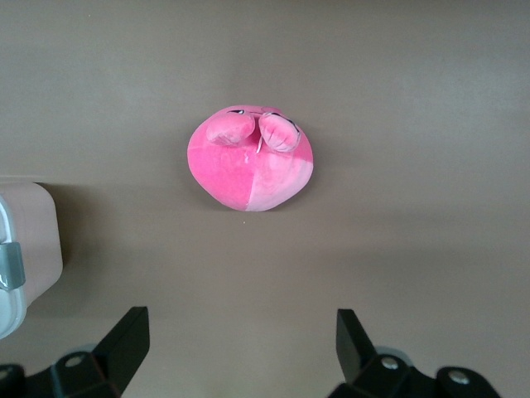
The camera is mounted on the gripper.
Q: Suppose a bug flipped the camera feed horizontally. Would the toy at x=250, y=157 then show up to the left or right of the grey clip at x=9, y=264?
A: left
Q: From the camera's perspective, should a hand pushing the grey clip at x=9, y=264 sideways toward the gripper start on its left or right side?
A: left
